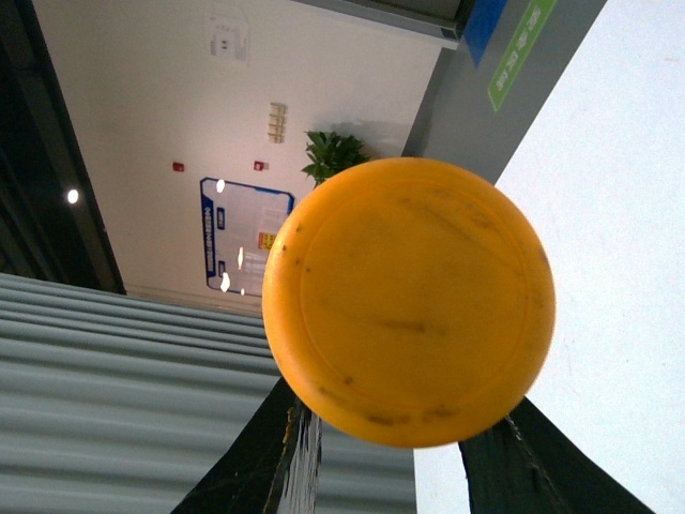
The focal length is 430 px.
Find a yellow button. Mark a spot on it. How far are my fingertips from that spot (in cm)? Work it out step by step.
Where the fingertips would meet: pixel (377, 358), depth ≈ 10.0 cm
Yellow button: pixel (408, 301), depth ≈ 6.5 cm
Ahead = object depth - fingertip depth = 6.5 - 10.0 = -3.5 cm
Right of the fingertips ≈ 0.2 cm
Down from the fingertips ≈ -1.7 cm
Straight-line distance = √(ahead² + right² + down²) = √((-3.5)² + 0.2² + (-1.7)²) = 3.9 cm
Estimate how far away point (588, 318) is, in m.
0.36
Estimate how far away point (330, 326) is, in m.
0.06
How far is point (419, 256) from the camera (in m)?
0.07
